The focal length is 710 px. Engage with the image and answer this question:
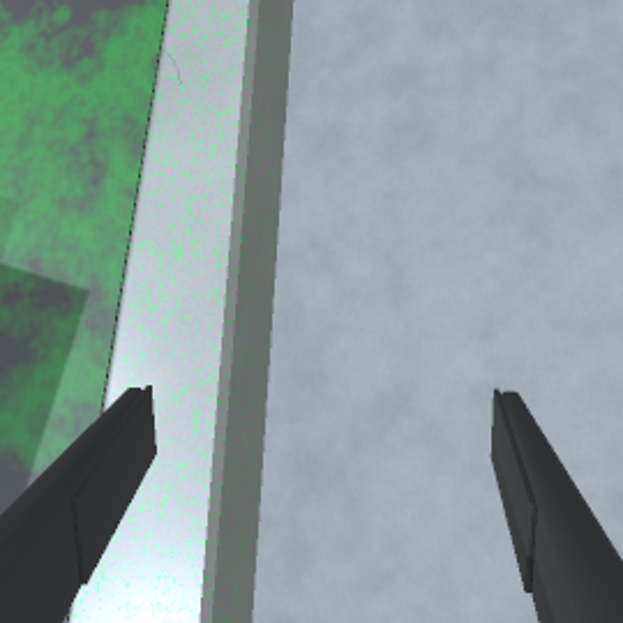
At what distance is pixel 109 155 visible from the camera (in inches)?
7.15

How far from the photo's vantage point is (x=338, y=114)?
0.88 metres

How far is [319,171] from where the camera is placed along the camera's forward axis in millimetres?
881

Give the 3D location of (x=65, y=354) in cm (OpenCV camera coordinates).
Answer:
(-6.0, 0.9, 18.2)

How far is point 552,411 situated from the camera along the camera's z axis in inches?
31.09

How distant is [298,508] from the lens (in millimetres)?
872

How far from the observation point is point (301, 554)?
2.852 feet

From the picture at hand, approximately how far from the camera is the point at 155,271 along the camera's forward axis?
17.7 centimetres

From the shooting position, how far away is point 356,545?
0.85 metres

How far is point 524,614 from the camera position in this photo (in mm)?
794
